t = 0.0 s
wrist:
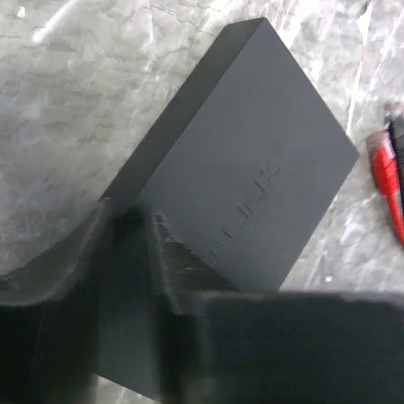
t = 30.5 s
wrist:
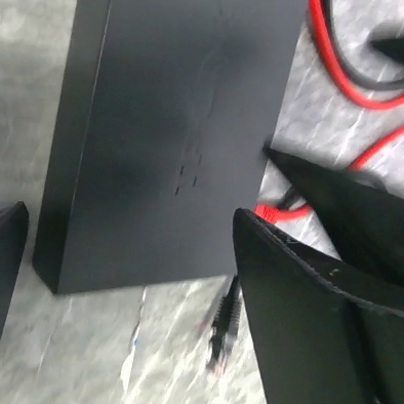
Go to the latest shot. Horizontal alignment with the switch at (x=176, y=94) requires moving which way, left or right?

right

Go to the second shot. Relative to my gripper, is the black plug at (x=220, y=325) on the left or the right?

right

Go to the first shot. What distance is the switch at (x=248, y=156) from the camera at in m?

0.175 meters

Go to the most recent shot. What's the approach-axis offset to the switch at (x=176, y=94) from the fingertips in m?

0.036 meters

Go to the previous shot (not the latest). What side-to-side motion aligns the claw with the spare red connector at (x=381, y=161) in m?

right 0.156 meters

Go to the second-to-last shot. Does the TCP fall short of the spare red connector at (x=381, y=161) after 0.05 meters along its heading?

yep

